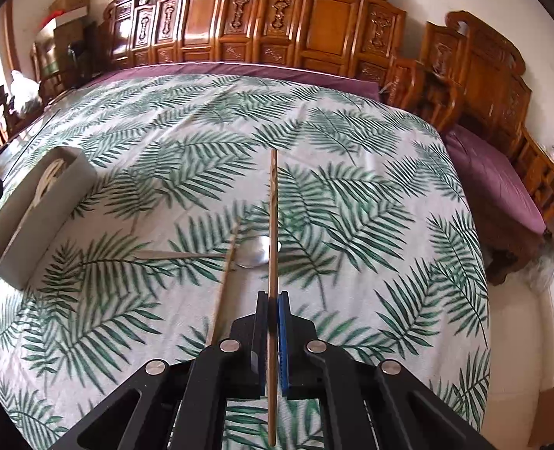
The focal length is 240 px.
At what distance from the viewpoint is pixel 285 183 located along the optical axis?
11.01 inches

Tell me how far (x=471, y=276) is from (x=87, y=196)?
51.4cm

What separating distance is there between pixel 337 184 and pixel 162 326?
0.244 metres

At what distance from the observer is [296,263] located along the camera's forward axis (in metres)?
0.216

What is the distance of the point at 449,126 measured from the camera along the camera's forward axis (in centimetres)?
50.5

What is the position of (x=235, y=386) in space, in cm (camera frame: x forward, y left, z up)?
(6.3, 1.3, -5.2)

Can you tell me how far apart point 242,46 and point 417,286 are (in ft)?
4.319

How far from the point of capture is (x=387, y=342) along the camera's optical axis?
0.172 meters

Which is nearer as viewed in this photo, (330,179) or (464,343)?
(464,343)

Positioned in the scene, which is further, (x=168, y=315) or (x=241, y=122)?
(x=241, y=122)

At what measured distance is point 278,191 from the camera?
0.890 feet

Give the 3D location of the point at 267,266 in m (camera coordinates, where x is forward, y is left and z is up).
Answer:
(0.212, 0.009, -0.037)

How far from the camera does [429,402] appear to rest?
4.5 centimetres

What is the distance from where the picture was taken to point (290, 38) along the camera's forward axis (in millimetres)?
912

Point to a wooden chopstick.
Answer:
[273,220]

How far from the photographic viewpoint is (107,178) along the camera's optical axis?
275mm

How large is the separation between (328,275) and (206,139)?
0.262m

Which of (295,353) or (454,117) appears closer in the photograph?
(295,353)
